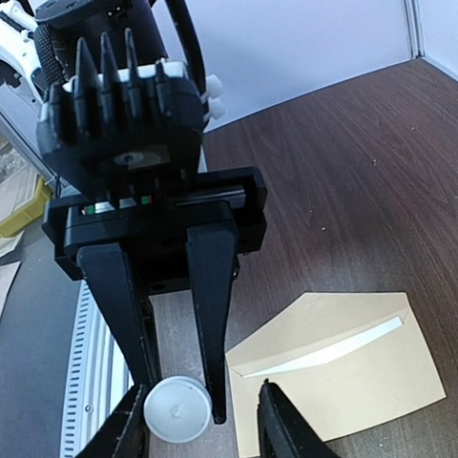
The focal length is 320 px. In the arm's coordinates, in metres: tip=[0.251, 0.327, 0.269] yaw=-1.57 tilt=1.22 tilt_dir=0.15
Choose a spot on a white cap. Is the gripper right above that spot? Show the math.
White cap: at (176, 410)
Where the gripper would land: (203, 400)
Error right in the picture: about 0.000 m
Error up in the picture: about -0.008 m
Picture right, in the arm's axes = (cos(yaw), sin(yaw)) = (cos(-1.57), sin(-1.57)) = (0.001, -1.000)
Picture up, in the arm's axes = (-sin(yaw), cos(yaw)) = (1.000, 0.001)
Move = error right * picture right + error up * picture up = 0.000 * (0.001, -1.000) + (-0.008) * (1.000, 0.001) = (-0.008, 0.000) m
Target = tip + move = (0.251, 0.327) + (-0.008, 0.000) = (0.243, 0.327) m
Distance to move = sqrt((-0.008)^2 + 0.000^2) = 0.008 m
Lined up (within 0.02 m)? 0.008 < 0.02, so yes
